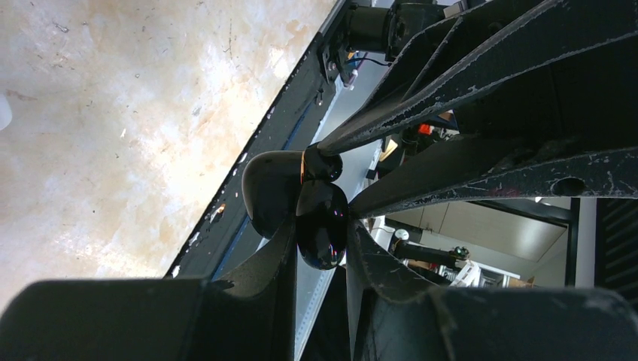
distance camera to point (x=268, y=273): 3.2 inches
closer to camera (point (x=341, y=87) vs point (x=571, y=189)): Point (x=571, y=189)
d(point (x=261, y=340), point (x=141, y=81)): 8.2 inches
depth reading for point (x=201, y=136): 10.8 inches
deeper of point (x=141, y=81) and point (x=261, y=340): Point (x=141, y=81)
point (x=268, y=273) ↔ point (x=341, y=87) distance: 19.8 inches
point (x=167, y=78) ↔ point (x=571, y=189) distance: 9.4 inches
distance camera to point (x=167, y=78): 8.9 inches
